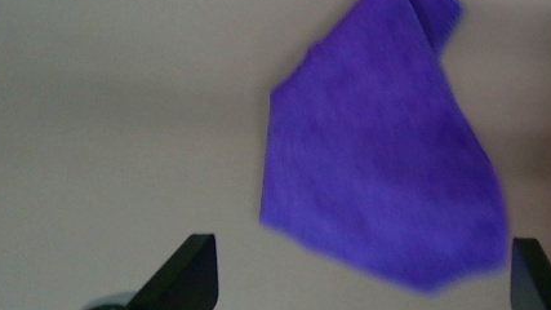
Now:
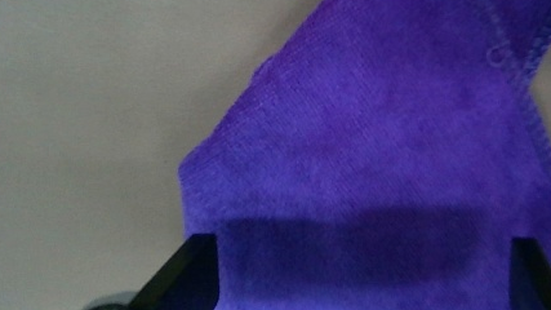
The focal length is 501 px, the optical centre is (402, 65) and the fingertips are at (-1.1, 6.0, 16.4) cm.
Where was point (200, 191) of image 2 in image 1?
[278, 105]
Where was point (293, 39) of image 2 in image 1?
[329, 34]
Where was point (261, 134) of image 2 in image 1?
[313, 76]
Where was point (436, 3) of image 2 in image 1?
[395, 20]
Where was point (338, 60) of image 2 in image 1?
[350, 44]
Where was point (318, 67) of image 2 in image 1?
[340, 47]
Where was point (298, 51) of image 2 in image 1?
[332, 39]
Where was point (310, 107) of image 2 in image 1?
[336, 65]
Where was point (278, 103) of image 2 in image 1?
[321, 62]
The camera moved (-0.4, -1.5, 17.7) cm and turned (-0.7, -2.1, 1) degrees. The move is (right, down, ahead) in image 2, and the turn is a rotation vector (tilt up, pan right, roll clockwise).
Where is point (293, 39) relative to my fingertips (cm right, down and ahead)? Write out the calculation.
In image 1: (329, 34)
Lens distortion: small
With the camera's turn undone = (329, 34) rotated by (0.7, 2.1, -1) degrees = (347, 29)
Parallax in x = 347 - 293 = 54 px
Pixels from centre = 347 - 402 = -55 px
Depth = (focal length * move right - pixels from centre * move ahead) / parallax = (501 * (-0.4) - (-55) * 17.7) / 54 = (-200.4 - (-973.5)) / 54 = 773.1 / 54 = 14.3 cm
Right of the camera = (x - centre x) * depth / focal length = (293 - 402) * 14.3 / 501 = -3.1 cm
Down from the camera = (y - centre y) * depth / focal length = (39 - 65) * 14.3 / 501 = -0.7 cm
Offset = (right, down, depth) - fingertips = (-3.1, -0.7, 14.3) - (-1.1, 6.0, 16.4) = (-2.0, -6.7, -2.1) cm
Between the fingers? no
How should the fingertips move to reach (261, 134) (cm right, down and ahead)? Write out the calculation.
In image 1: (313, 76)
Lens distortion: small
With the camera's turn undone = (313, 76) rotated by (0.7, 2.1, -1) degrees = (332, 71)
Parallax in x = 332 - 261 = 71 px
Pixels from centre = 332 - 402 = -70 px
Depth = (focal length * move right - pixels from centre * move ahead) / parallax = (501 * (-0.4) - (-70) * 17.7) / 71 = (-200.4 - (-1239)) / 71 = 1038.6 / 71 = 14.6 cm
Right of the camera = (x - centre x) * depth / focal length = (261 - 402) * 14.6 / 501 = -4.1 cm
Down from the camera = (y - centre y) * depth / focal length = (134 - 65) * 14.6 / 501 = 2.0 cm
Offset = (right, down, depth) - fingertips = (-4.1, 2.0, 14.6) - (-1.1, 6.0, 16.4) = (-3.0, -4.0, -1.8) cm
Between the fingers? no
